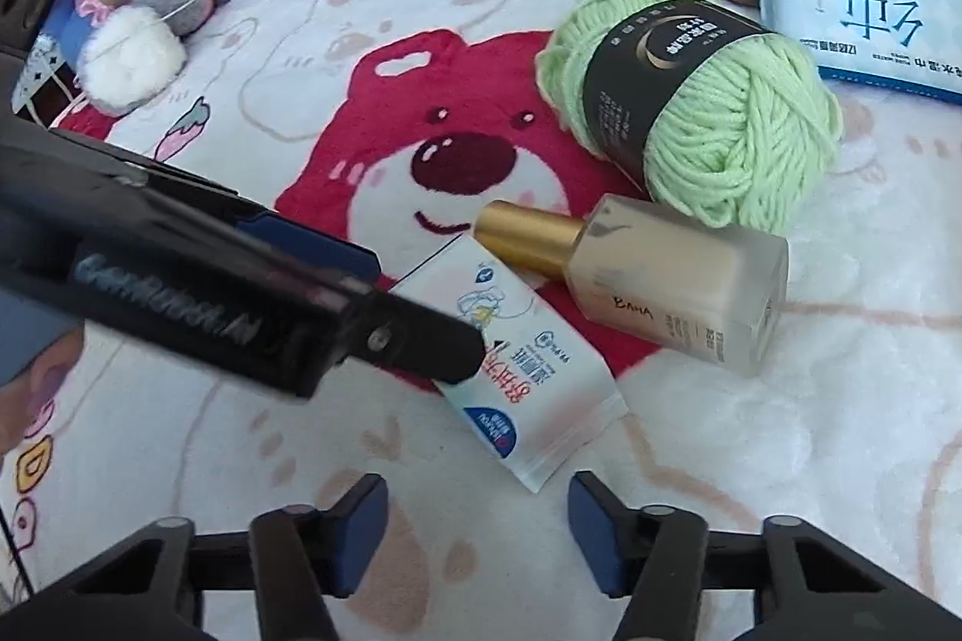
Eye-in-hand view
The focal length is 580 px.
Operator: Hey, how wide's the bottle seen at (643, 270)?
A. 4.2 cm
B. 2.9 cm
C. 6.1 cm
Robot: A. 4.2 cm
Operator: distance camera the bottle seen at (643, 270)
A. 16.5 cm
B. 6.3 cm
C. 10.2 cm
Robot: A. 16.5 cm
